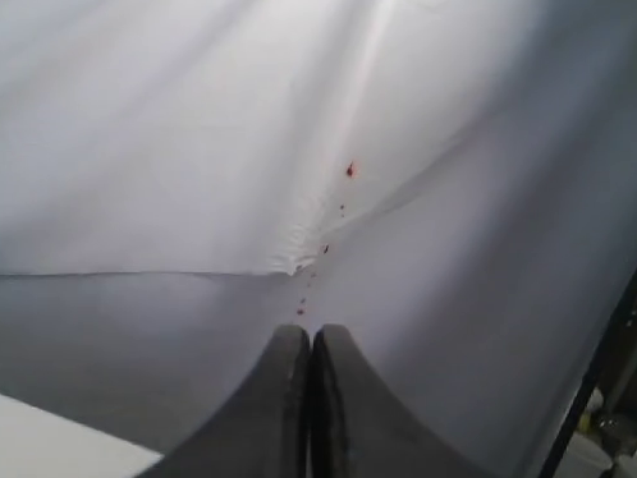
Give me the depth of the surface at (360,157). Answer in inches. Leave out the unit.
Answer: 38.5
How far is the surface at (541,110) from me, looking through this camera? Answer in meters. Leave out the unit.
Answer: 0.959
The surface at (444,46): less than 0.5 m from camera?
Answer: No.
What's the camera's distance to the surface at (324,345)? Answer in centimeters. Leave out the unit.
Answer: 10.6
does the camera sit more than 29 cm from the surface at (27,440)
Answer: Yes.
